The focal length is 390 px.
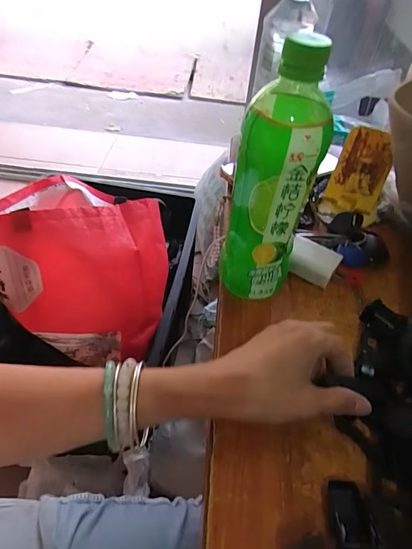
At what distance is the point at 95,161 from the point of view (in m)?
1.593

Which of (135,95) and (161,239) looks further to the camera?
(135,95)

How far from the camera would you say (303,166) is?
0.267 m

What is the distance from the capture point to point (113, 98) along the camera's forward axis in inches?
86.85

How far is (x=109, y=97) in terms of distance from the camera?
2229 mm

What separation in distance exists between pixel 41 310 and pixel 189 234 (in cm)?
38.1

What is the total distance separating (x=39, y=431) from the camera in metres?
0.266

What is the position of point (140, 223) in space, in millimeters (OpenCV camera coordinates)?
(-112, -88, 672)

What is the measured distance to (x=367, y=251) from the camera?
16.71 inches

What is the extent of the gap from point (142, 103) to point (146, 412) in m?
2.152

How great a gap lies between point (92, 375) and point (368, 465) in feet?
0.674

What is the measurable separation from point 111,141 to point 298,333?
5.303ft

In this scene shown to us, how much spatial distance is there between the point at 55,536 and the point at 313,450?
23.4 cm

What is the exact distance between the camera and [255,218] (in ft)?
1.010

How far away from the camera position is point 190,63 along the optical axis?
2.409 metres

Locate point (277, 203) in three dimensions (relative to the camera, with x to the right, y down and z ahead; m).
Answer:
(0.053, -0.053, 0.292)

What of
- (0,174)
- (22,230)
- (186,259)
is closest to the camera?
(22,230)

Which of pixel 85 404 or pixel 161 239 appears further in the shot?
pixel 161 239

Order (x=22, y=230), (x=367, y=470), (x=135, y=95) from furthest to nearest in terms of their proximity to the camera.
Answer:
(x=135, y=95) → (x=22, y=230) → (x=367, y=470)

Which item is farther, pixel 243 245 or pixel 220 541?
pixel 243 245

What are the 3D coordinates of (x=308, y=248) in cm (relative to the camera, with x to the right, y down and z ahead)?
(10.3, -2.6, 39.6)

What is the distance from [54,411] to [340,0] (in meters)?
2.453

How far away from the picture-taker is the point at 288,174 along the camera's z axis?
272 mm
